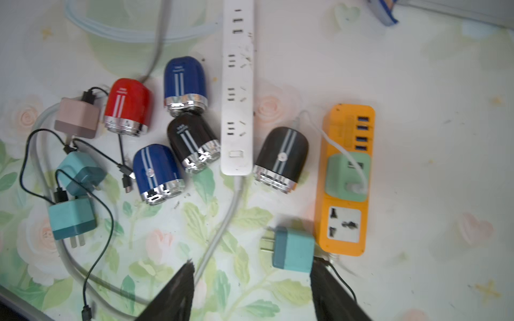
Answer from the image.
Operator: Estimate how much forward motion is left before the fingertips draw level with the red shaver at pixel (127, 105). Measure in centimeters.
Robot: 18
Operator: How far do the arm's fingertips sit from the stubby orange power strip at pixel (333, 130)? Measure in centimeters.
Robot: 17
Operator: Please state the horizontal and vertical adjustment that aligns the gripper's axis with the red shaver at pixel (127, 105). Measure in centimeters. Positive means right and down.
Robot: -16, -5
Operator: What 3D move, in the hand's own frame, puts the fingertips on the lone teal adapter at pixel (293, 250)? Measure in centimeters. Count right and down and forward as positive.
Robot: 5, 8, 8
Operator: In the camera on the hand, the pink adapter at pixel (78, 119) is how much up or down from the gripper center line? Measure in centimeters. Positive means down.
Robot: -3
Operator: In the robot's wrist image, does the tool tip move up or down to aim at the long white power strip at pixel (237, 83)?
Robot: up
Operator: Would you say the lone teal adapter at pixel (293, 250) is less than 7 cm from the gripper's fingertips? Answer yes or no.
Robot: No.
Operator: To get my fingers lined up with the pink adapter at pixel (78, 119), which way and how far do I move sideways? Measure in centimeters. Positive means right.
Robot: -25
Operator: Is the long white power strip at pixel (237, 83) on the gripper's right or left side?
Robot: left
